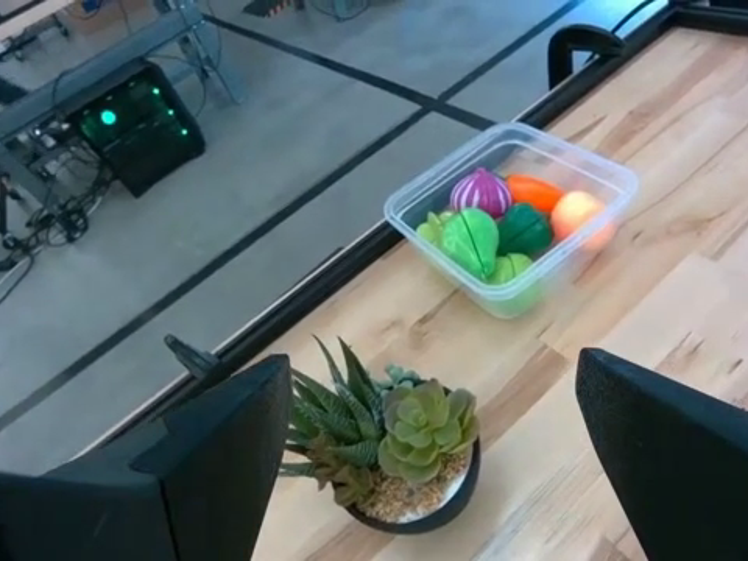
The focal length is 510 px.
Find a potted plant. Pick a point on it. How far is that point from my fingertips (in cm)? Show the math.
Where the fingertips would meet: pixel (432, 374), depth ≈ 11.0 cm
Potted plant: pixel (382, 435), depth ≈ 32.1 cm
Forward = object depth − fingertip depth = 32.1 − 11.0 = 21.1 cm
Right of the fingertips ≈ -1.2 cm
Down from the fingertips ≈ 7.6 cm
Straight-line distance = √(forward² + right² + down²) = √(21.1² + (-1.2)² + 7.6²) = 22.5 cm
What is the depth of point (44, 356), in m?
2.019
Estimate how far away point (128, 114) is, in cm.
245.6
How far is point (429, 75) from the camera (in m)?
2.536
